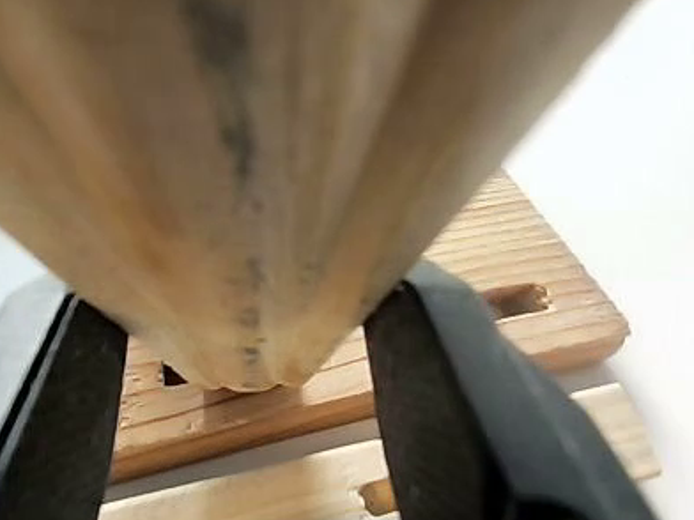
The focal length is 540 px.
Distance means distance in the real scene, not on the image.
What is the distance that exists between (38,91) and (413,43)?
31 millimetres

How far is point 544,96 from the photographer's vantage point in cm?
5.6

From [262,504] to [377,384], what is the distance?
0.099 meters

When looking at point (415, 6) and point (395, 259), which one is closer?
point (415, 6)

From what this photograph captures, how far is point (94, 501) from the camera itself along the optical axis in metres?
0.074

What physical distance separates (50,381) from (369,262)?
0.041 m

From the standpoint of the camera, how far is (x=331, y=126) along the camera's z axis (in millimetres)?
49

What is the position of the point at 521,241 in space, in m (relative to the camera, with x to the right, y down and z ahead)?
(0.077, -0.009, 0.257)

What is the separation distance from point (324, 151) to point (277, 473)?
146 mm

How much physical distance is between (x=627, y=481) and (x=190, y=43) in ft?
0.196

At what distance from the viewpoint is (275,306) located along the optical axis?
0.242ft

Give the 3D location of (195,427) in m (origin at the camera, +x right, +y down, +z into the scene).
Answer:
(-0.048, 0.053, 0.169)

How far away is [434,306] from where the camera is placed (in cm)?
7.4

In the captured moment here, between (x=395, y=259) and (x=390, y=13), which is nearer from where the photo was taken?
(x=390, y=13)

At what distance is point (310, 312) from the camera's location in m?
0.078

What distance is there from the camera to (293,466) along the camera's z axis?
0.175 metres

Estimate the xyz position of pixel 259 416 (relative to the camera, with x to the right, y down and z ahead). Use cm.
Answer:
(-2.9, 5.1, 17.7)

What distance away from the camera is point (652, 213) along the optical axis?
1.146ft

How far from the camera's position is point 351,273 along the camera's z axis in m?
0.070
